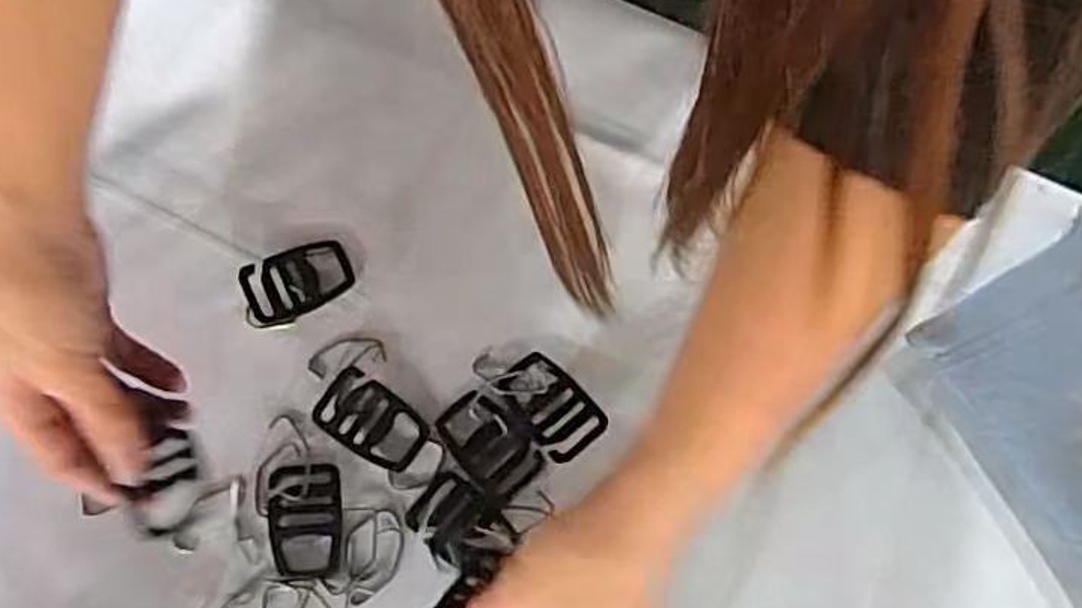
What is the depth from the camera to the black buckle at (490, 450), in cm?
43.8
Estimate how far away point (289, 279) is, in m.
0.451
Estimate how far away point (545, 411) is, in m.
0.438
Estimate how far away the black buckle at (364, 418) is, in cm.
44.0
